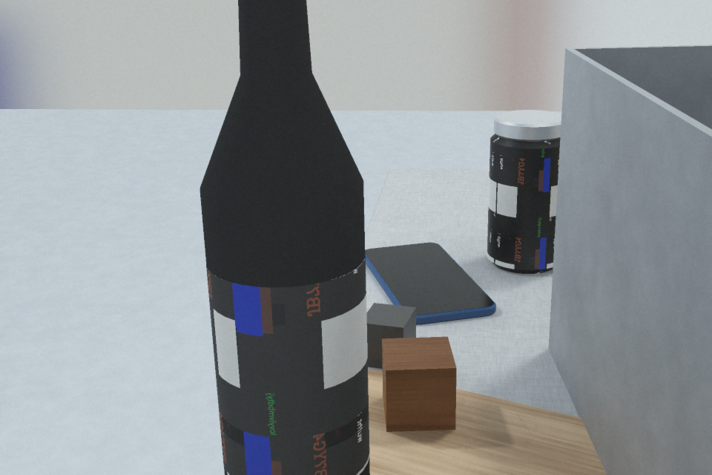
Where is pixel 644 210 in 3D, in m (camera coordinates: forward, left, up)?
(0.425, -0.139, 0.013)

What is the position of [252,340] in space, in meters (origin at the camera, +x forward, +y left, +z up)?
(0.397, 0.047, -0.046)

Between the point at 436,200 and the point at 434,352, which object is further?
the point at 436,200

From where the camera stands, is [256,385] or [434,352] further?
[434,352]

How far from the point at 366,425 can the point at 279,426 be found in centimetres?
5.1

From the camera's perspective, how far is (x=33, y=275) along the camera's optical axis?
9.172ft

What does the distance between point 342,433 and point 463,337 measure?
0.269m

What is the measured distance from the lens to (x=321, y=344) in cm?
39.9

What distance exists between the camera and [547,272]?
2.600 ft

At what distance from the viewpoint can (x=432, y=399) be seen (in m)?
0.542

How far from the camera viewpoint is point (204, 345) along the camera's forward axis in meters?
2.303

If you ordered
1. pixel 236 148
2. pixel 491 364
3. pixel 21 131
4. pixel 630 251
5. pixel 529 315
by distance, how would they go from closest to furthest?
pixel 236 148 → pixel 630 251 → pixel 491 364 → pixel 529 315 → pixel 21 131

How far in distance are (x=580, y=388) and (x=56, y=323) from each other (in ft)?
7.015

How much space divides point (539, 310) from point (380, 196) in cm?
34.7

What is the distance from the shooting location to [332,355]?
1.326 ft

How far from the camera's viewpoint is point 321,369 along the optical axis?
0.403m

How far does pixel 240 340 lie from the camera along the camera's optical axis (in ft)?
1.313
